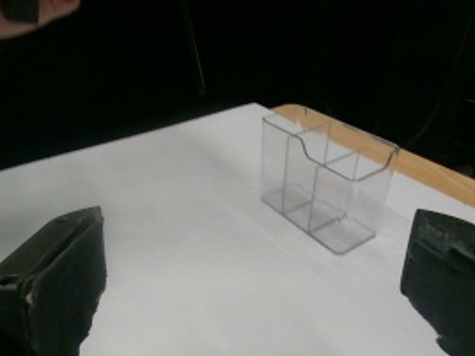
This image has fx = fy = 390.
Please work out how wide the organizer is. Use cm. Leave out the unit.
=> 13.2
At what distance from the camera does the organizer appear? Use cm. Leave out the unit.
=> 34.7
